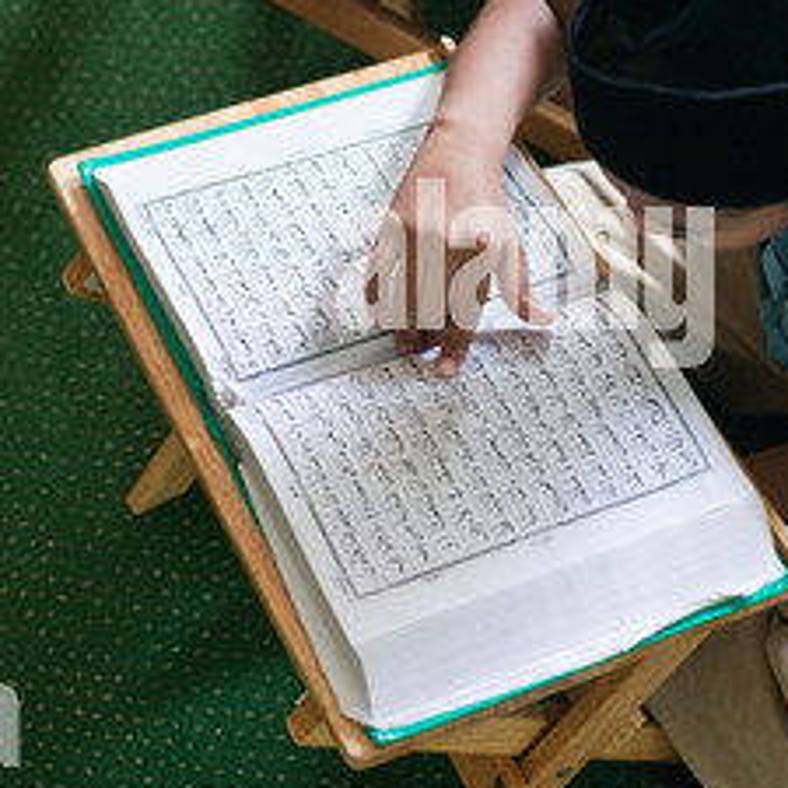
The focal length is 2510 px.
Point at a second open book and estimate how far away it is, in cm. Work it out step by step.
Location: (408, 450)
Opposite edges: (155, 148), (646, 639)
Size in the image = sqrt((646 - 155)^2 + (639 - 148)^2) = 694 px
True size: about 33.3 cm
Distance from the camera = focal length * true size / size in the image = 2510 * 33.3 / 694 = 120.4 cm
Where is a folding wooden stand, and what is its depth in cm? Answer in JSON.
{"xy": [474, 744], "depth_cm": 136.7}
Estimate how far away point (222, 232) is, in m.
1.26
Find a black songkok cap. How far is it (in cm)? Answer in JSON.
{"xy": [768, 19], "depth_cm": 110.3}
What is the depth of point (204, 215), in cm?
126.2
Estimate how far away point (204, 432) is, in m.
1.21
